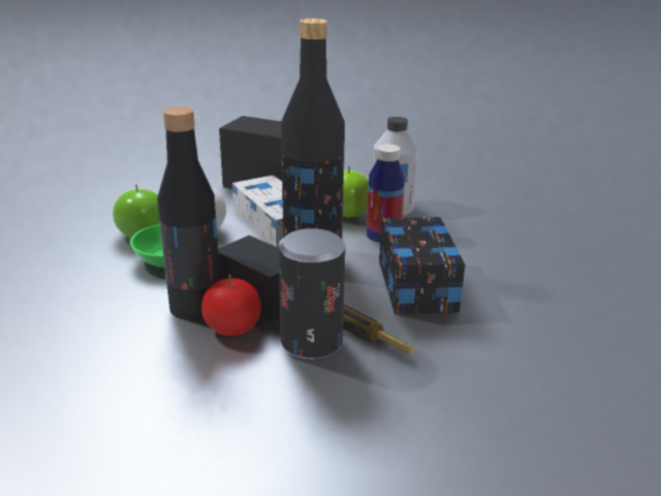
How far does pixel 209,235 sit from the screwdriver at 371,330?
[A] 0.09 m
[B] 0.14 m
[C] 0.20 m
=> C
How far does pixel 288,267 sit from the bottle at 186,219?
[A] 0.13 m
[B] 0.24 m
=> A
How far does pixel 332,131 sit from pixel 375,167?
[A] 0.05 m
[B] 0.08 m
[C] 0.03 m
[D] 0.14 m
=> D
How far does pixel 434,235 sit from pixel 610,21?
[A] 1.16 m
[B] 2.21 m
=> B
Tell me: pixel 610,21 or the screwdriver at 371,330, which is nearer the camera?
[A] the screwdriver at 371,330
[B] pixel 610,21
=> A
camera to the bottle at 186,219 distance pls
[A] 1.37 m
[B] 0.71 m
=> B
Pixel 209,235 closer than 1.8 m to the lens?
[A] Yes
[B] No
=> A
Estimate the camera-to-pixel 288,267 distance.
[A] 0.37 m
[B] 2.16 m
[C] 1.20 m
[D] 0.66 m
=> D
